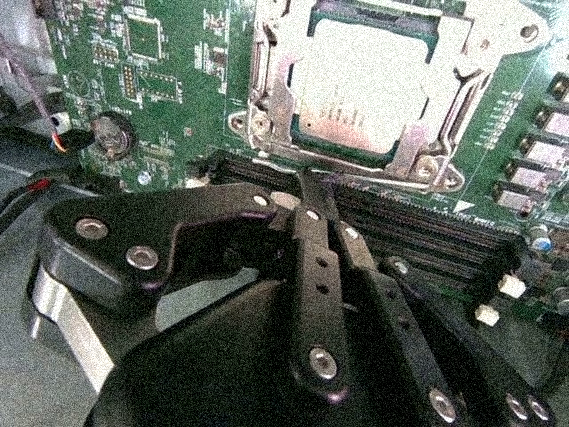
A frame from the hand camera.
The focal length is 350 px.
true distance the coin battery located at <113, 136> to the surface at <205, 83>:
6.0 cm
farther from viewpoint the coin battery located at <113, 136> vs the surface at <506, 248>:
the coin battery located at <113, 136>
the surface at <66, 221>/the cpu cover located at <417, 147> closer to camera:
the surface at <66, 221>
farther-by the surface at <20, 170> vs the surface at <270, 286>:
12.7 cm
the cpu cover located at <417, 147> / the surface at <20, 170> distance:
22.6 cm
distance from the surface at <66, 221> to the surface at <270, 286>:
4.7 cm
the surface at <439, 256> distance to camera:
16.3 cm
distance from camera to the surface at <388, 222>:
16.2 cm
